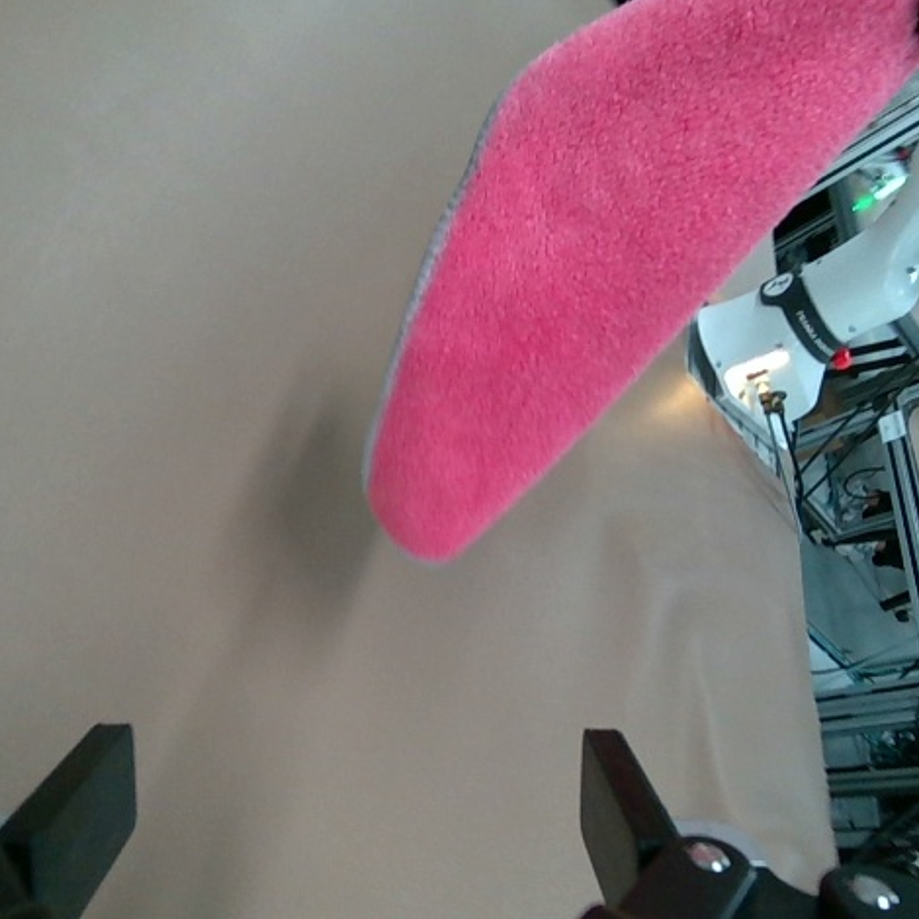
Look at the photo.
Give the horizontal offset in the image from the fingertips to the towel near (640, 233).
7.7 cm to the right.
Seen from my wrist camera, is the towel above or below my line, and how far?
12.2 cm up.
how far do the fingers have to go forward to get to the towel
6.6 cm.
